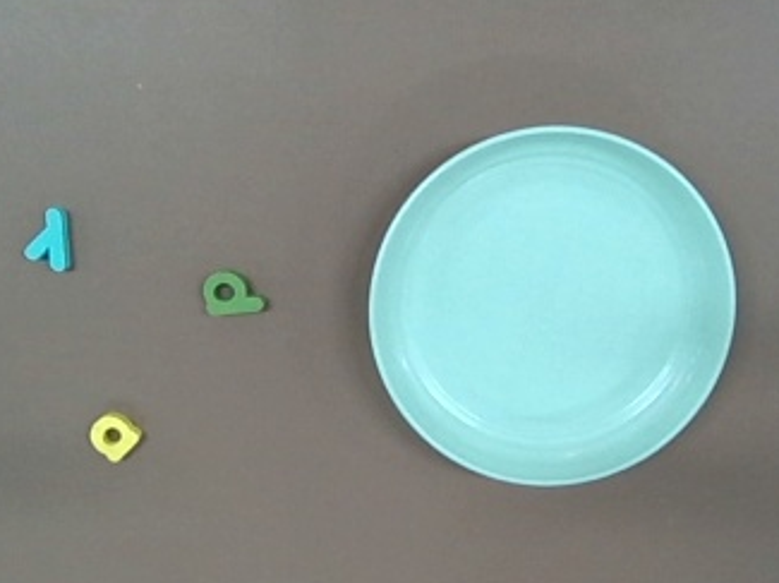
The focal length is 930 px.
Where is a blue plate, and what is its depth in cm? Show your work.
Pixel: (554, 296)
Edge pixels: (370, 307), (734, 307)
Size in the image = 734 - 370 = 364 px
Real size ≈ 19.7 cm
Distance = focal length · real size / size in the image = 930 · 19.7 / 364 = 50.3 cm
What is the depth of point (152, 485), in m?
0.557
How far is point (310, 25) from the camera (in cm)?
48.9
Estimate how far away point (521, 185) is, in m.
0.504
